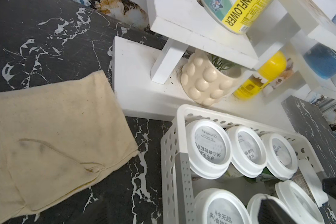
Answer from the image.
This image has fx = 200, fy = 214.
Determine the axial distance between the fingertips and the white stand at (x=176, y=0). Approximately 191 millimeters.
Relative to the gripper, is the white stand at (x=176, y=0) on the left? yes
